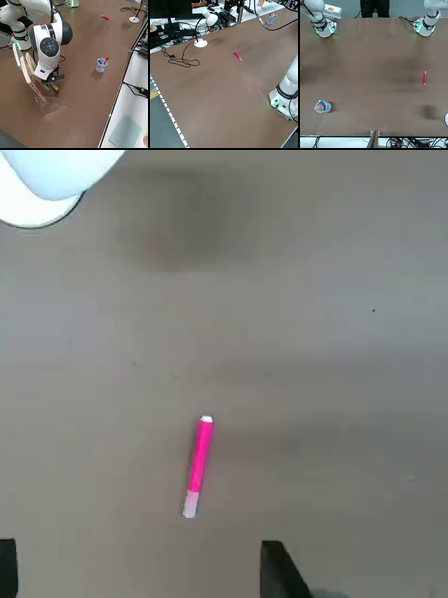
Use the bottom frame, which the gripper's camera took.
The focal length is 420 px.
- Tell the distance of the fingers tips to the pink pen at 196,466.
Options: 15 inches | 8 inches | 28 inches | 4 inches
- 15 inches
